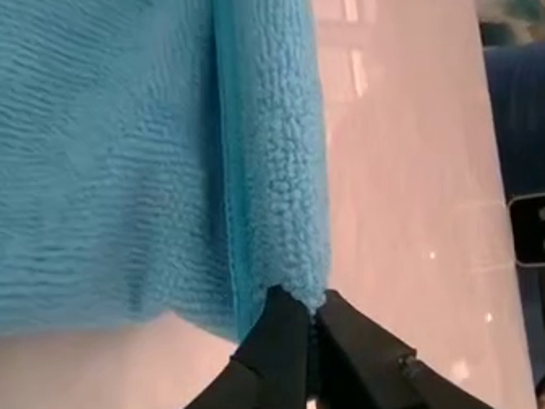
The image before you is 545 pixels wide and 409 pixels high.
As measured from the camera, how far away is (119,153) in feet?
0.40

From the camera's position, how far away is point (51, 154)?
112mm

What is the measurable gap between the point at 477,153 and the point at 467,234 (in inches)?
2.12

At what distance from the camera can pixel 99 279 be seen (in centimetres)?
11.3

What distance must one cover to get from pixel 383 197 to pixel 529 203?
15.5 centimetres

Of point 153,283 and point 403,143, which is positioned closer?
point 153,283

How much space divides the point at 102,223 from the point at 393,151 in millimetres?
151

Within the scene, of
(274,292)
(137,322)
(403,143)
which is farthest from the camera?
(403,143)

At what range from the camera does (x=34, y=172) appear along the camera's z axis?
0.358 ft

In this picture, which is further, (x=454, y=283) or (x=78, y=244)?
(x=454, y=283)

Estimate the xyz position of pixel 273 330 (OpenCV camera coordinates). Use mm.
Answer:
(0, 20, 83)

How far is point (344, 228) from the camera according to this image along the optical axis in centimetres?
19.7

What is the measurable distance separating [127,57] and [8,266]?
0.06 metres

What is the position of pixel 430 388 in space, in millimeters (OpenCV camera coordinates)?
(20, 23, 65)

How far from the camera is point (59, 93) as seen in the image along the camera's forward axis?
117mm

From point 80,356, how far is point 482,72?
0.30m

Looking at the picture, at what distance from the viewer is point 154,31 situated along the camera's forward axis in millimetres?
135

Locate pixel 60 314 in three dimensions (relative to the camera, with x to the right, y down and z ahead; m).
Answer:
(-0.044, 0.023, 0.107)

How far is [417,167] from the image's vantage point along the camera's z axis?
24.9 cm

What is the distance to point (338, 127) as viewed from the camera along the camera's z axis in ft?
0.66

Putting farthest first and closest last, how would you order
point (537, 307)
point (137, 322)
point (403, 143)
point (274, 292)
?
1. point (537, 307)
2. point (403, 143)
3. point (137, 322)
4. point (274, 292)

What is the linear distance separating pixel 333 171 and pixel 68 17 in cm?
10.6

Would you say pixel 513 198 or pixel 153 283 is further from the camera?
pixel 513 198
